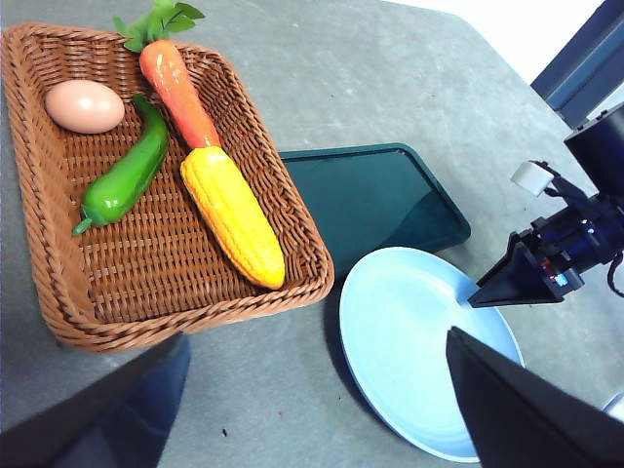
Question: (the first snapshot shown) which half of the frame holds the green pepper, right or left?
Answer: left

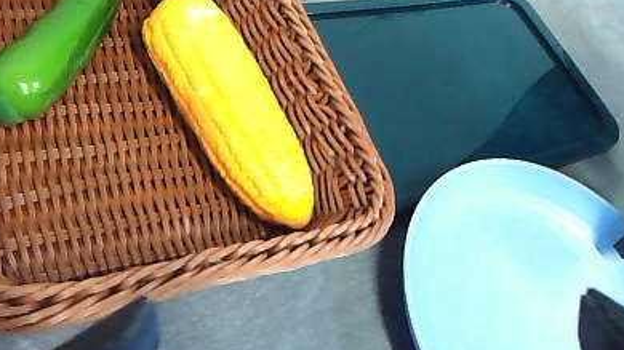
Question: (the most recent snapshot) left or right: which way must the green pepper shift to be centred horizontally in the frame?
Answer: right

